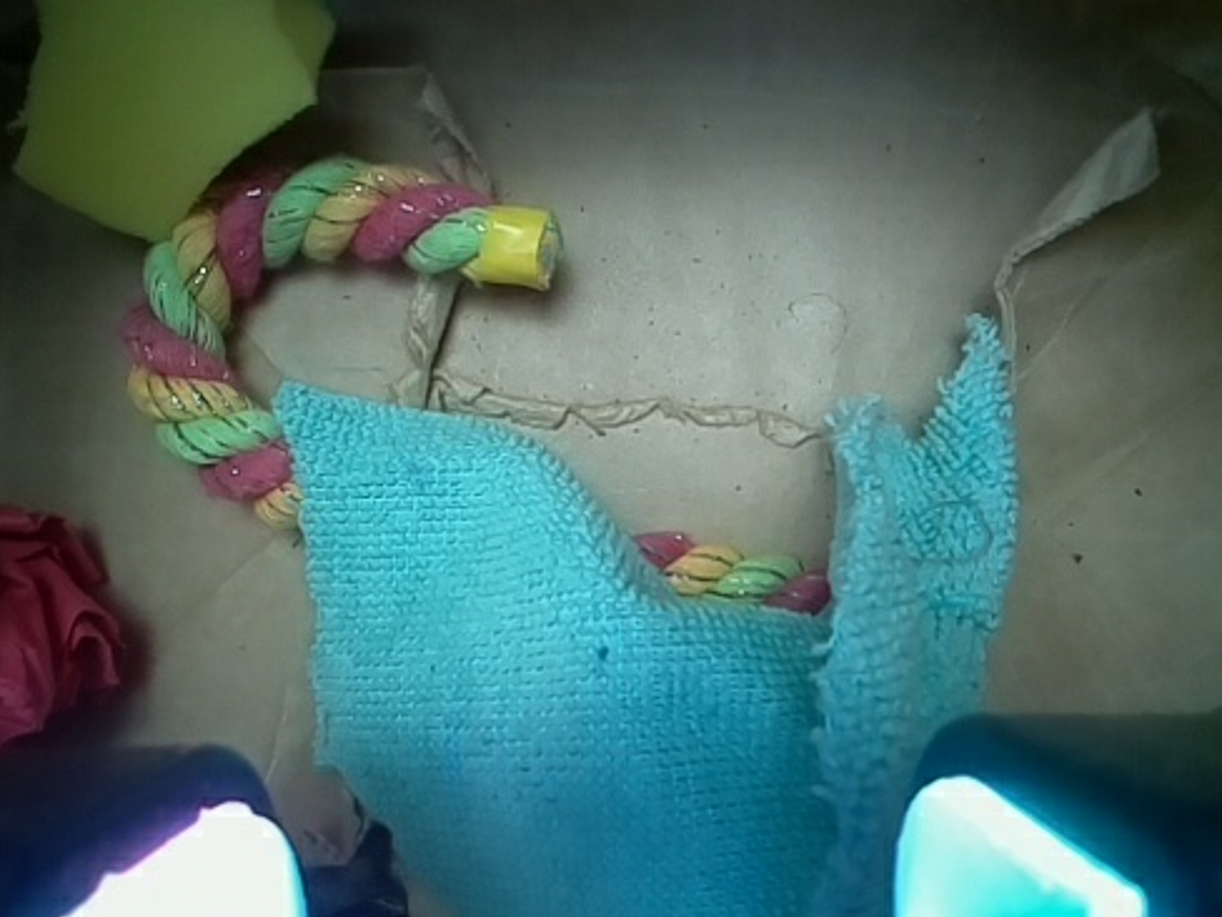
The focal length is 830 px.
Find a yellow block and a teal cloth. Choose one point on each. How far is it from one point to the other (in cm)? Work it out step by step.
Yellow block: at (189, 31), depth ≈ 11.9 cm
Teal cloth: at (644, 785), depth ≈ 10.1 cm
Difference across the image ≈ 12.4 cm
Depth difference = 11.9 − 10.1 = 1.8 cm
Straight-line distance = √(difference across the image² + depth difference²) = √(12.4² + 1.8²) = 12.5 cm
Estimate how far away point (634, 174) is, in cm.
15.3
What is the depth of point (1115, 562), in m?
0.145
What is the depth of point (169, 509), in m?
0.157
